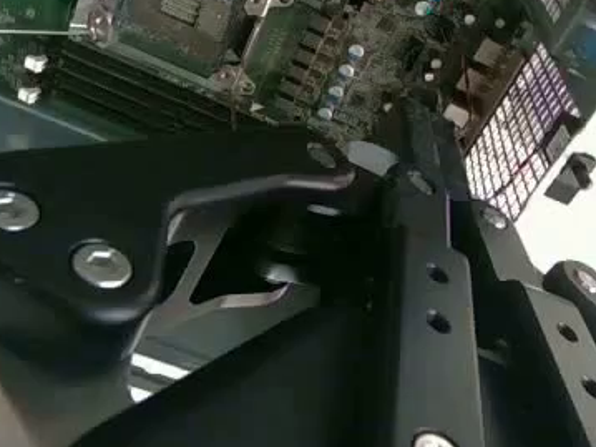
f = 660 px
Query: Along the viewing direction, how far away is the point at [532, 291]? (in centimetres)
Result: About 9.6 cm from the camera.
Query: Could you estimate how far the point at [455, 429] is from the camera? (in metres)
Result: I'd estimate 0.067 m.
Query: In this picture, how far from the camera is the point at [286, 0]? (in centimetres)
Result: Roughly 33.6 cm.
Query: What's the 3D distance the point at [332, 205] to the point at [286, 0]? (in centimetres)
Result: ~25.5 cm
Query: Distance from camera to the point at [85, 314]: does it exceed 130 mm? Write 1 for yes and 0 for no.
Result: 0
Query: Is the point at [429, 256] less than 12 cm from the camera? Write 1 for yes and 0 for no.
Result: 1
